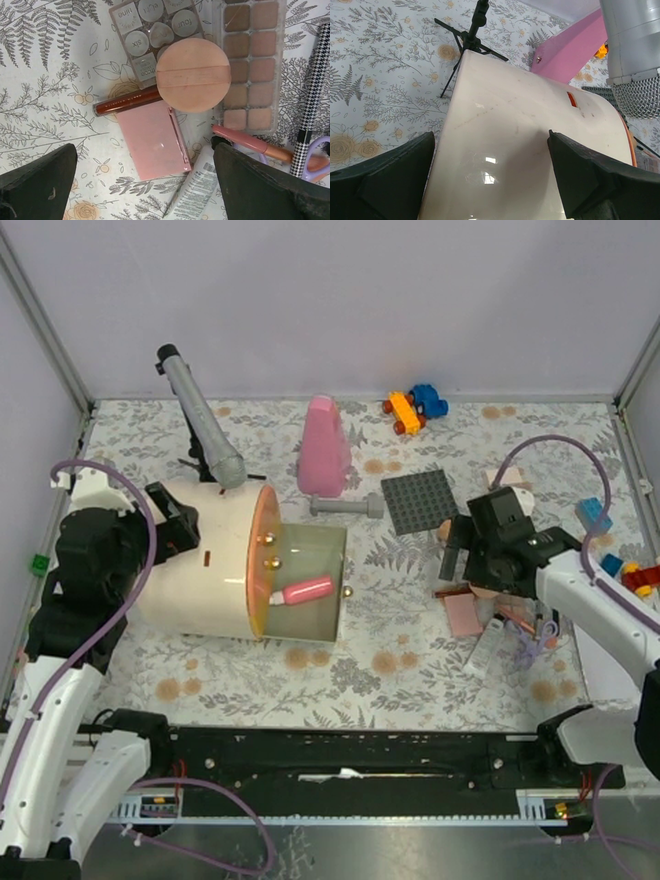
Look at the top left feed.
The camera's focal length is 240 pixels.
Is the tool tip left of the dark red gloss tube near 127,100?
Nope.
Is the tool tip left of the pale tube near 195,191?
Yep.
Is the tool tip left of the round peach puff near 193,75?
Yep.
